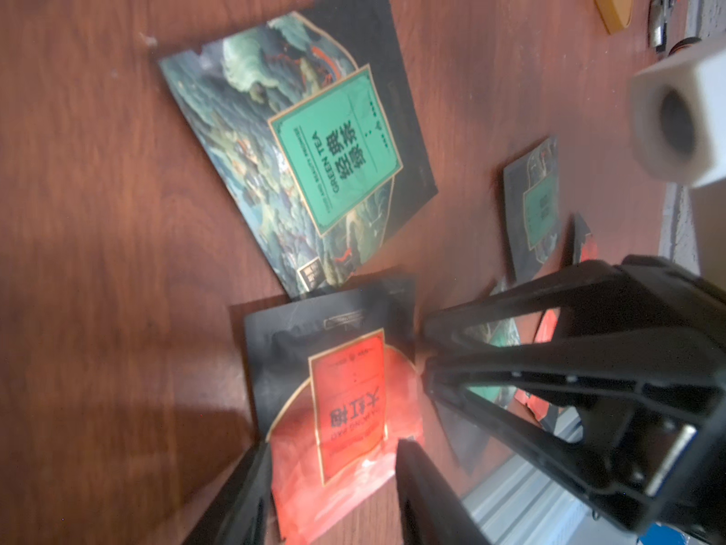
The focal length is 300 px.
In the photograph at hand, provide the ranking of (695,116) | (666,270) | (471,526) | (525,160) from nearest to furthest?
(471,526) < (695,116) < (666,270) < (525,160)

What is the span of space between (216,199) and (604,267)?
16.5cm

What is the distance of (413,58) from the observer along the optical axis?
13.9 cm

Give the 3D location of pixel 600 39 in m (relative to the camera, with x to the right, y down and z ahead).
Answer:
(0.201, -0.186, 0.286)

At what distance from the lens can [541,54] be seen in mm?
218

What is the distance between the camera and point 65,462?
0.07 metres

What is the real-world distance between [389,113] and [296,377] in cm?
10.4

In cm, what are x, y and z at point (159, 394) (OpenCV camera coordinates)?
(-6.0, 3.3, 8.3)

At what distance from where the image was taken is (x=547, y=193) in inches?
9.11

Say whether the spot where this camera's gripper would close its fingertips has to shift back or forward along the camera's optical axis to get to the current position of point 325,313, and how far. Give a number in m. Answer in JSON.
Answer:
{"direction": "forward", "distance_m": 0.021}

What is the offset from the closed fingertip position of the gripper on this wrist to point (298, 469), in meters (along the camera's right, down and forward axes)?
(-0.016, 0.016, 0.016)

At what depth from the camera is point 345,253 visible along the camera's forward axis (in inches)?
4.75

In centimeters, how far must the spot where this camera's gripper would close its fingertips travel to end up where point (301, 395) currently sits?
2.4

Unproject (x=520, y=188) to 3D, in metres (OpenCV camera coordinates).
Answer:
(0.099, -0.050, 0.206)

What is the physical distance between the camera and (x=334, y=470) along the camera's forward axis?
0.395 feet

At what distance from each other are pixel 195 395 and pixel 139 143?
0.07m

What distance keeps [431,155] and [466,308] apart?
0.233ft

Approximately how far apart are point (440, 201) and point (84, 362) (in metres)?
0.15

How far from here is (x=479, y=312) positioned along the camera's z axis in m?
0.15

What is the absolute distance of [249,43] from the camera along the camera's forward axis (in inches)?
3.41

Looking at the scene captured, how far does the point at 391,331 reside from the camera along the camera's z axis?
0.454ft

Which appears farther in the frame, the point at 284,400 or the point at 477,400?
the point at 477,400

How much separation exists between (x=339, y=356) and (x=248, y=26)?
0.11 m

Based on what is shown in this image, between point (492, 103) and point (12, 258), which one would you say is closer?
point (12, 258)

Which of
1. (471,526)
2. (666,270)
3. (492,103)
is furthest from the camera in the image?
(492,103)

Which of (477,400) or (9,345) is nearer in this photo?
(9,345)

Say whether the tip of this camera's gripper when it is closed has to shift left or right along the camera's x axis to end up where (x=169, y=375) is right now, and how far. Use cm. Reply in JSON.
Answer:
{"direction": "left", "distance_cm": 4.9}
